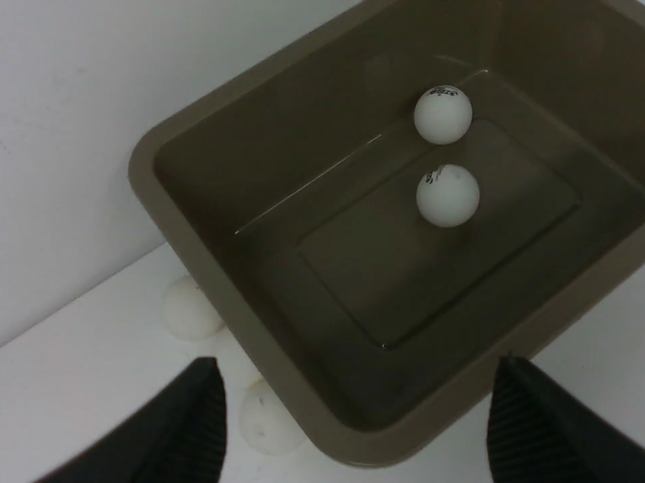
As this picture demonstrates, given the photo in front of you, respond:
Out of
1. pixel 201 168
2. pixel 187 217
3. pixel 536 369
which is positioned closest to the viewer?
pixel 536 369

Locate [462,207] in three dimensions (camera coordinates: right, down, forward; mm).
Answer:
(83, -20, 359)

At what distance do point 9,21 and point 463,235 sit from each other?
0.272 metres

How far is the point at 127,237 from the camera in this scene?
40.4cm

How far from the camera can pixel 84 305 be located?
401mm

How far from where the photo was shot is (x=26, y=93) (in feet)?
0.978

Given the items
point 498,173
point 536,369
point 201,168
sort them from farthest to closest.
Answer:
point 498,173
point 201,168
point 536,369

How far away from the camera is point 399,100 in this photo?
426 mm

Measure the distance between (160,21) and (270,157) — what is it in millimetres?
106

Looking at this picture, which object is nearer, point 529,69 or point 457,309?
point 457,309

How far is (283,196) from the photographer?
41.7 centimetres

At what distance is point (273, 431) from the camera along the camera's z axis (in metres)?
0.312

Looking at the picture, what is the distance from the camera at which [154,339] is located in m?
0.383

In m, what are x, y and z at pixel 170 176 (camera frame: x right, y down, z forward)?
(-0.085, -0.037, 0.344)

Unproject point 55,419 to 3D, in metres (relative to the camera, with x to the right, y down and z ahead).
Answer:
(-0.157, 0.105, 0.365)

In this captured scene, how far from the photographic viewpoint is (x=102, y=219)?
0.379m

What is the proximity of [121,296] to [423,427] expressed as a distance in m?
0.235

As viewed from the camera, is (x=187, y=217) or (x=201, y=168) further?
(x=201, y=168)

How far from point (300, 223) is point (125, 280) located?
122mm

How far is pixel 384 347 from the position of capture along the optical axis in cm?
35.6

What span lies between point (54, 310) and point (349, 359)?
7.94 inches

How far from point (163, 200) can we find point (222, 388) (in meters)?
0.212

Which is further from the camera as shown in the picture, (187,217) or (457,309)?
(457,309)
